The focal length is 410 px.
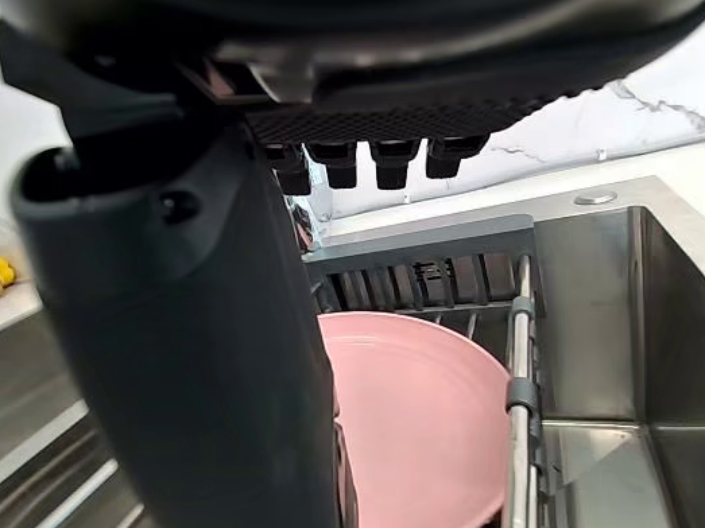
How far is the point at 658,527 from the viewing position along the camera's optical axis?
0.913ft

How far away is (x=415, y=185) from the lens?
0.499 metres

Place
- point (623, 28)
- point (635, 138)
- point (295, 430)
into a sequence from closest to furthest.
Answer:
point (623, 28) → point (295, 430) → point (635, 138)

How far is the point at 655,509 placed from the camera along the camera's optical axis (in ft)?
0.947

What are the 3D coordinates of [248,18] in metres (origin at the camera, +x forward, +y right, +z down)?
(0.047, -0.012, -0.029)

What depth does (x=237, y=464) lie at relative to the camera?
0.066 metres

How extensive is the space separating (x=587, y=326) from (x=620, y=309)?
0.028 meters

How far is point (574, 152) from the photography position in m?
0.424

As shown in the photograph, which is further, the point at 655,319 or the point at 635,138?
the point at 635,138

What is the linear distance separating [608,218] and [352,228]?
0.960ft

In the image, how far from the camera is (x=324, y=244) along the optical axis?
1.465 ft

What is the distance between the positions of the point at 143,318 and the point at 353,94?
0.141 ft

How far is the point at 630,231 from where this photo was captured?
28.8 cm

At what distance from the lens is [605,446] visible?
34.6cm

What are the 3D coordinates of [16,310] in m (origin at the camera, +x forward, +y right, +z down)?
(0.667, -0.545, 0.076)

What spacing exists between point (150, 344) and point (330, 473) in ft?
0.154

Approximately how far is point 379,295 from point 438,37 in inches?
13.30

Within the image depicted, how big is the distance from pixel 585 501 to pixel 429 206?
33.0 centimetres

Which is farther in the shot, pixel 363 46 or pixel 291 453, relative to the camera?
pixel 291 453

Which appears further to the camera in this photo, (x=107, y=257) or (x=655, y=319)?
(x=655, y=319)

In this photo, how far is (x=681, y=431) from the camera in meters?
0.246

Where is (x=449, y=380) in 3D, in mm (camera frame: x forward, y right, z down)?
(255, 61, 74)

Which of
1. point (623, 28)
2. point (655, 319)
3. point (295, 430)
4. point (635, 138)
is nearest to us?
point (623, 28)
